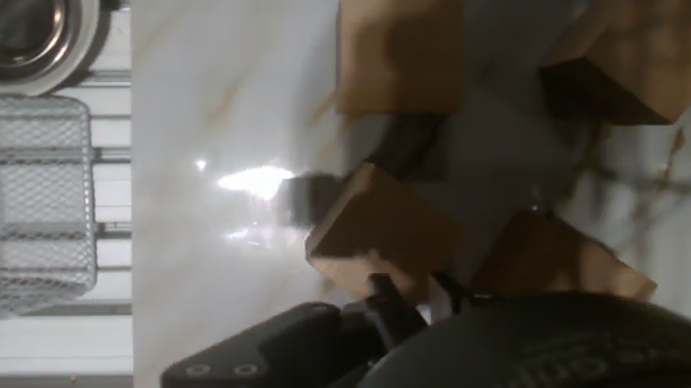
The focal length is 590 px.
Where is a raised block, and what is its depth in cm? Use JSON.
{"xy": [382, 231], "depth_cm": 29.7}
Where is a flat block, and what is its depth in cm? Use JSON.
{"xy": [400, 52], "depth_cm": 29.1}
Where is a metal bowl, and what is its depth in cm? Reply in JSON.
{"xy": [0, 3], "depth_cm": 33.8}
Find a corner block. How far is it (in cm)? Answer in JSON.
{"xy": [631, 42], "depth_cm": 29.2}
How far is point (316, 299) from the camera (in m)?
0.356
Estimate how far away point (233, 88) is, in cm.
35.1
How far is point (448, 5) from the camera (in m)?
0.290
